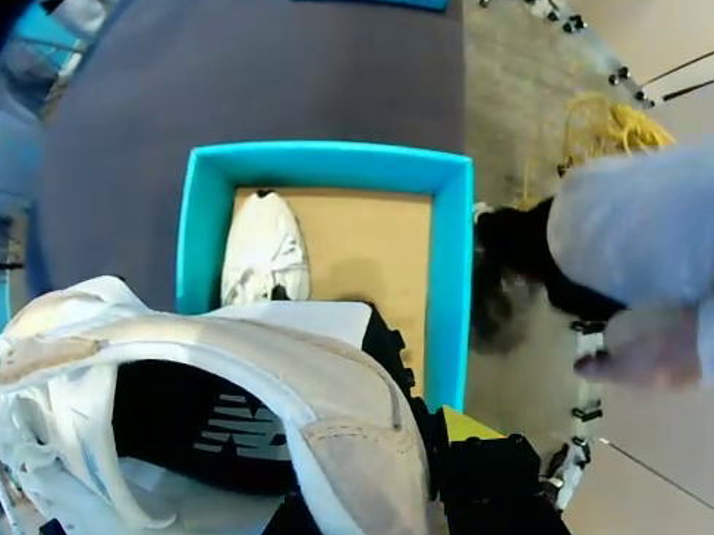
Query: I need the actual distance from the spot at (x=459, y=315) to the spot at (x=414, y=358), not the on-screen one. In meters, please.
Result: 0.152m.
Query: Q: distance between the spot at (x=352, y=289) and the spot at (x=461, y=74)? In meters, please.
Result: 0.408m.
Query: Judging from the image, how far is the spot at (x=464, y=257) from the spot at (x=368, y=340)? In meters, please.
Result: 0.212m.
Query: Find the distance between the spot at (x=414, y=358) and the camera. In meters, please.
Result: 0.425m.
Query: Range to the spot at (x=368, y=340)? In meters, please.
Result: 0.115m.
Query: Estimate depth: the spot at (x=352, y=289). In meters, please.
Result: 0.423m.
